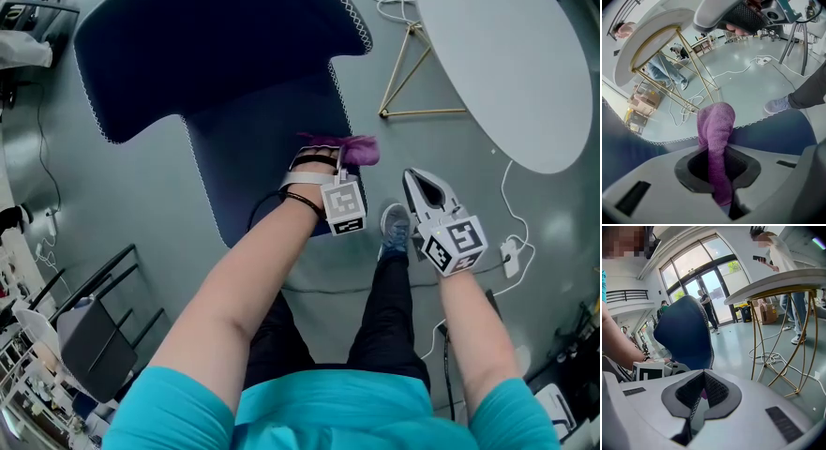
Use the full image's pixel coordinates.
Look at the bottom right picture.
> Please tell me the depth of the point at (715, 312) as seen from the camera. Use cm. Round it. Leave out the unit.
253
> Find the distance between the point at (718, 340) and the camera. Use cm. Round it. Leave out the unit.
159
> the depth at the point at (701, 355)? Use cm. Round it. Leave out the unit.
39
> More than 71 cm between the camera and the backrest at (683, 335)? (Y/N)
N.
> How far is the point at (743, 342) from me, looking through this camera? Use cm. Round it. Leave out the unit.
117
> Does the point at (751, 345) lie farther from the camera than the point at (700, 353)? (Y/N)
Y.
